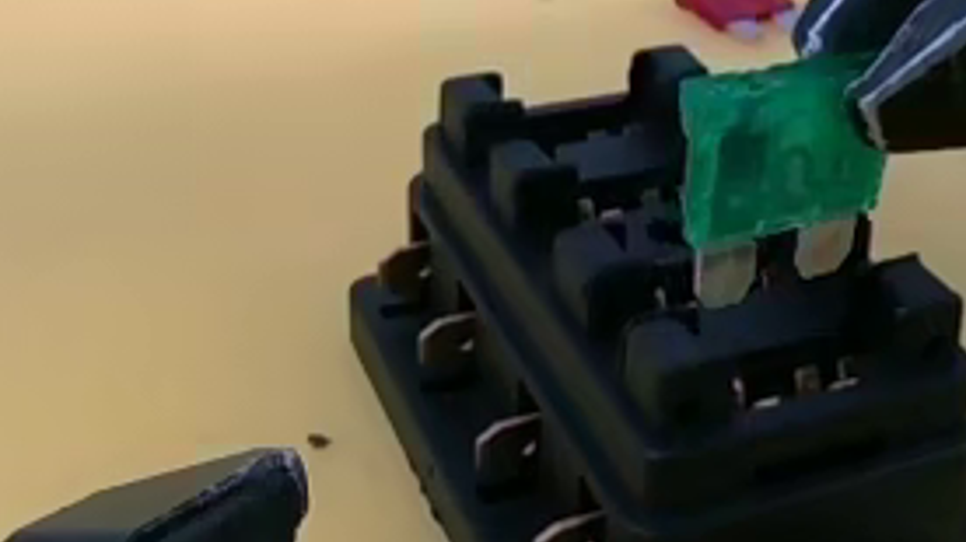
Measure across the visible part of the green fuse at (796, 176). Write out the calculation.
Real span: about 1.6 cm
Edges: (685, 196), (882, 161)
Span in the image = sqrt((882 - 685)^2 + (196 - 161)^2) = 200 px
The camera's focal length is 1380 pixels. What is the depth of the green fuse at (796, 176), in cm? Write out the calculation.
Depth = focal length * real span / span in the image = 1380 * 1.6 / 200 = 11.0 cm
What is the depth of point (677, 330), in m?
0.116
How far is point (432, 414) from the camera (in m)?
0.143
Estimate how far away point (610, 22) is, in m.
0.240
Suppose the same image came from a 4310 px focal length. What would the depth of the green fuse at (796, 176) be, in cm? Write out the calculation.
Depth = focal length * real span / span in the image = 4310 * 1.6 / 200 = 34.5 cm
